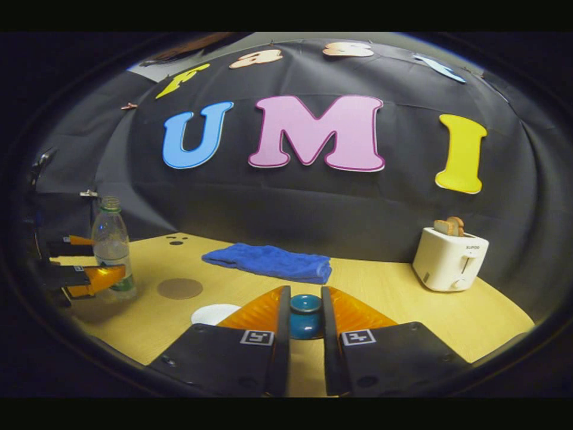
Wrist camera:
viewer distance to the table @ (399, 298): 28 cm
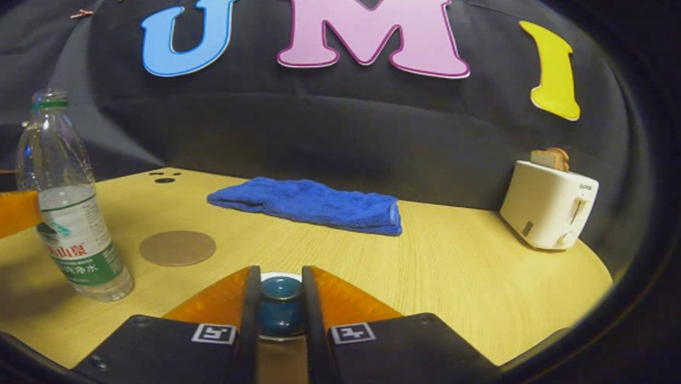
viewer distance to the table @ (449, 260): 29 cm
